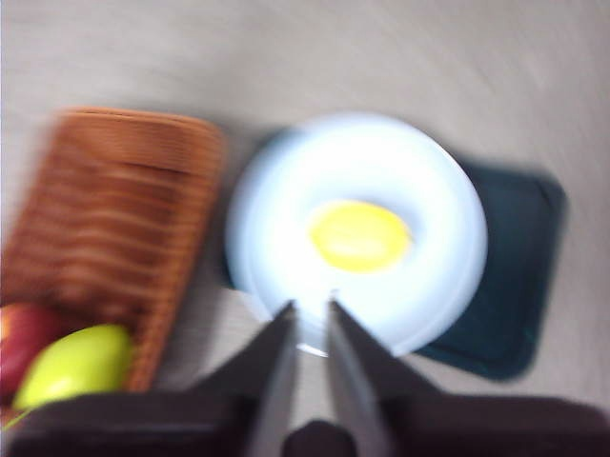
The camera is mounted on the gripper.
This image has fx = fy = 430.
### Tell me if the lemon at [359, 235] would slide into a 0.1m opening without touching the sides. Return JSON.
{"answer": true}

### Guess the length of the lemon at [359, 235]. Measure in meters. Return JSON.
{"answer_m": 0.076}

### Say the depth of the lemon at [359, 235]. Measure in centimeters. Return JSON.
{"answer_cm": 31.4}

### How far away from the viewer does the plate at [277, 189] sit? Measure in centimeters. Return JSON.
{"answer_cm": 38.4}

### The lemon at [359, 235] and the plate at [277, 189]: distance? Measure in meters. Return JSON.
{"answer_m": 0.103}

